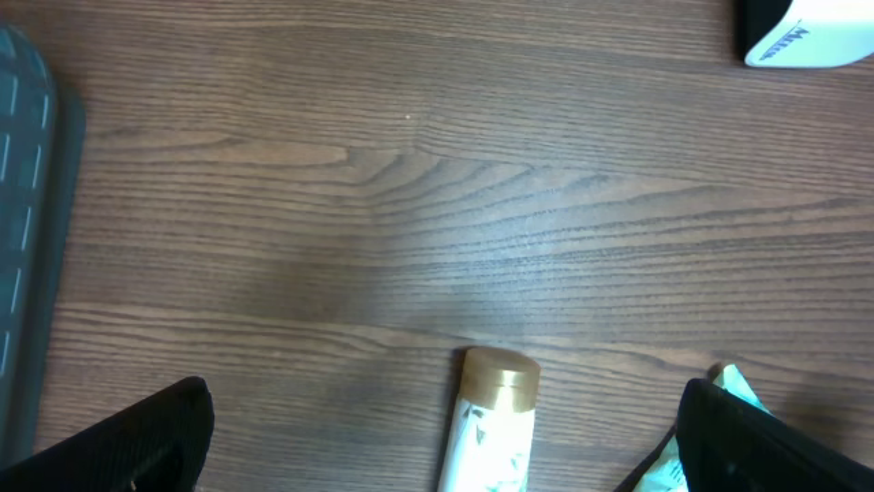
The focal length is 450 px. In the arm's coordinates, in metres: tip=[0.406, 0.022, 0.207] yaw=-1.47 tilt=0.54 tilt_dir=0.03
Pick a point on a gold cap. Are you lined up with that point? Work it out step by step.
Gold cap: at (499, 373)
Spot straight below the gripper: (423, 321)
Gap right in the image ≈ 0.045 m
Gap up in the image ≈ -0.026 m
Image right, in the arm's axes = (cos(yaw), sin(yaw)) = (cos(-1.47), sin(-1.47)) = (0.101, -0.995)
Image up, in the arm's axes = (-sin(yaw), cos(yaw)) = (0.995, 0.101)
Move = gap right × image right + gap up × image up = 0.045 × (0.101, -0.995) + (-0.026) × (0.995, 0.101) = (-0.021, -0.047) m
New position = tip + move = (0.406, 0.022) + (-0.021, -0.047) = (0.385, -0.025) m
Distance to move = √((-0.021)² + (-0.047)²) = 0.051 m
Lined up (within 0.02 m)? 0.051 ≥ 0.02, so no
